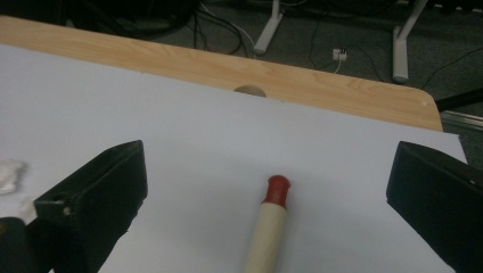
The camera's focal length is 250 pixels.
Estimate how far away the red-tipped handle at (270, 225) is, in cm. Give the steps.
Real span ≈ 2.4 cm
Endpoints: (256, 222), (283, 229)
Span in pixels = √((283 - 256)² + (229 - 222)²) = 28 px
Distance = focal length × real span / span in pixels = 250 × 2.4 / 28 = 21.4 cm
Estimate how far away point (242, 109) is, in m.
0.30
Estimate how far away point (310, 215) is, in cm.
22.6
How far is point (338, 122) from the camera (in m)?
0.29
